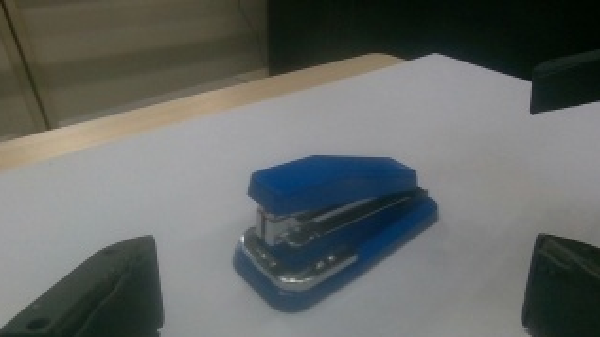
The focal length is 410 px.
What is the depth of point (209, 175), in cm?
30.4
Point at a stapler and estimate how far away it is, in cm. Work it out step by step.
Location: (345, 207)
Opposite edges: (239, 270), (397, 162)
Apparent size = √((397 − 239)² + (270 − 162)²) = 191 px
Physical size ≈ 11.4 cm
Depth = focal length × physical size / apparent size = 410 × 11.4 / 191 = 24.5 cm
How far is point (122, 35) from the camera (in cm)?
134.0
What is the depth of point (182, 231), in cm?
25.3
